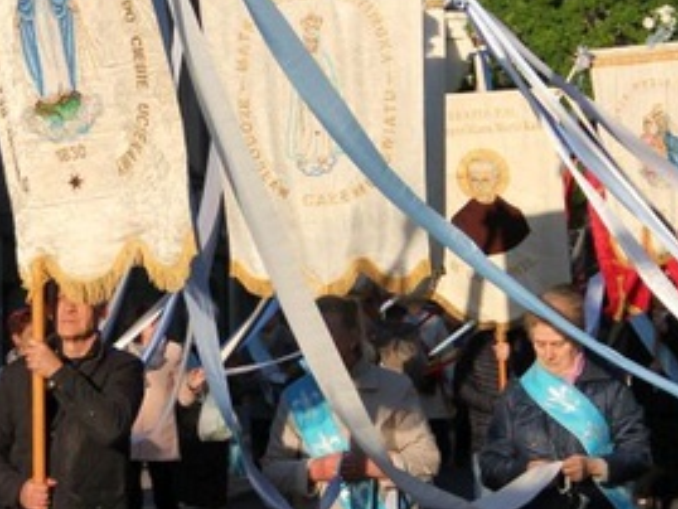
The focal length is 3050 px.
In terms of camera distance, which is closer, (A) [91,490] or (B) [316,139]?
(A) [91,490]

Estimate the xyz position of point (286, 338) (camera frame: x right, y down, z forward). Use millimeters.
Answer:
(-400, 637, 23048)

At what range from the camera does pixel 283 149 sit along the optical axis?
56.1 feet

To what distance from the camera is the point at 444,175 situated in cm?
2037

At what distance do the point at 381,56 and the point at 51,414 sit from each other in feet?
24.4

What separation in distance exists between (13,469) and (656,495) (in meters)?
11.4

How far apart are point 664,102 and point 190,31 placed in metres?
15.6

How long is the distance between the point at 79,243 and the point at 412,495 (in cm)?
156

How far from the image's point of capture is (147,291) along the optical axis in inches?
1466

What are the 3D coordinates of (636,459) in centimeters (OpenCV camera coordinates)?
(105, 72, 1078)

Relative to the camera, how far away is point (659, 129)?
83.6ft

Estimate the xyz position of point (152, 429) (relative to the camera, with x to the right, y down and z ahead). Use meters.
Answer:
(-1.01, 0.95, 16.54)

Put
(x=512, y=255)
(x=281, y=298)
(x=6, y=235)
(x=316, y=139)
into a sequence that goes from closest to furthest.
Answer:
(x=281, y=298)
(x=316, y=139)
(x=512, y=255)
(x=6, y=235)

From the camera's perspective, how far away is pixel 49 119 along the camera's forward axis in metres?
10.8

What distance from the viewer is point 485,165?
73.0 feet

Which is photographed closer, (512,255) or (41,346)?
(41,346)

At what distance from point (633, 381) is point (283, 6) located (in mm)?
4666

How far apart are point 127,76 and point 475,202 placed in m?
10.5

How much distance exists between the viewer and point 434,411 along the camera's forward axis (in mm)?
23881

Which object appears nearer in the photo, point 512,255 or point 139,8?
point 139,8

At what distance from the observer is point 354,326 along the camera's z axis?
11.1 metres

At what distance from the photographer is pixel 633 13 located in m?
69.5

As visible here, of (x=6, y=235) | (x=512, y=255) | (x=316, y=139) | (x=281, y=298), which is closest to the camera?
(x=281, y=298)
